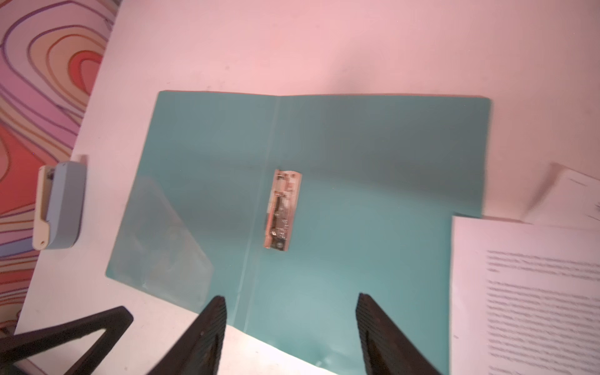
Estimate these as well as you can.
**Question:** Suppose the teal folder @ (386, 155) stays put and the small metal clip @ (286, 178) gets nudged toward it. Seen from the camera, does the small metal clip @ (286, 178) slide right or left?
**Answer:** Right.

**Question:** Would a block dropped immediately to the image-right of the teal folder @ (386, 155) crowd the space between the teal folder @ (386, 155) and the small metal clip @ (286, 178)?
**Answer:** No.

